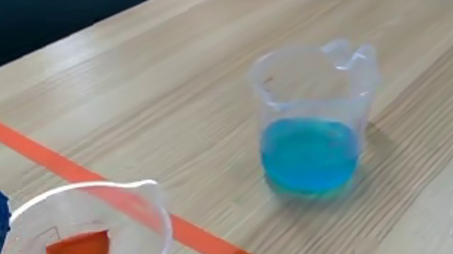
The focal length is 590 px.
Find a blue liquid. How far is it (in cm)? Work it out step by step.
Location: (309, 155)
Endpoints: (262, 155), (358, 155)
Apparent span = 358 - 262 = 96 px
Actual span ≈ 7.2 cm
Distance from the camera = focal length * actual span / apparent span = 590 * 7.2 / 96 = 44.2 cm
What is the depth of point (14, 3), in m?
0.750
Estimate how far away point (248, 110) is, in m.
0.551
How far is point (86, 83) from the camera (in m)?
0.621
